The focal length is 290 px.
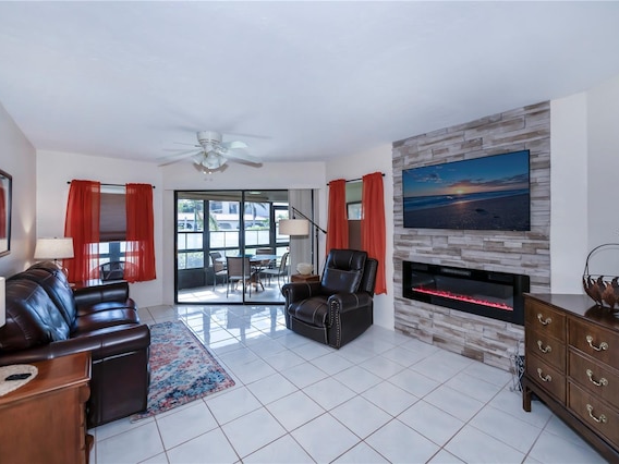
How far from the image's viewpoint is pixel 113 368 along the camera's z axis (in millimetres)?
2014

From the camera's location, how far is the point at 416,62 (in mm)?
2009

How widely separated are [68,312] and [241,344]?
1.78 m

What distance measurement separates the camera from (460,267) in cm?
331

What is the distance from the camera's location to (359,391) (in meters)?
2.54

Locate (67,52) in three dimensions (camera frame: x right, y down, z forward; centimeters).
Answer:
(-155, -115, 182)

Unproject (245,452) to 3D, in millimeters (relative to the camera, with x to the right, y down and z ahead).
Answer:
(-413, 1422, 1854)

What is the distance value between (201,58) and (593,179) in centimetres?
320

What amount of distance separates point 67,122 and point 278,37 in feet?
8.98

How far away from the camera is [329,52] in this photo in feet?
6.14

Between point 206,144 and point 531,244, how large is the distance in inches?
133

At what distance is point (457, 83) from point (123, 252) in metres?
5.12

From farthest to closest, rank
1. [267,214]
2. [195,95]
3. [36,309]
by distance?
[267,214], [195,95], [36,309]

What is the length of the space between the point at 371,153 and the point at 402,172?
0.70 m

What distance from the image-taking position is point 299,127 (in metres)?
3.31

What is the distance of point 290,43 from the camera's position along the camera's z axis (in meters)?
1.75

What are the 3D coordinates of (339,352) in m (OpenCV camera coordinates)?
(0.34, 1.38, 3.32)

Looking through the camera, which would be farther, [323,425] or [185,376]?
[185,376]

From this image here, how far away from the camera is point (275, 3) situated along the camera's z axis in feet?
4.72

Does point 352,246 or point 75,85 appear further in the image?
point 352,246

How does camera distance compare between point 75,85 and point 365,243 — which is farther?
point 365,243

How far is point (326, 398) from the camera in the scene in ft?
7.99

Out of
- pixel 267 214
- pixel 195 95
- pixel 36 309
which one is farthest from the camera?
pixel 267 214
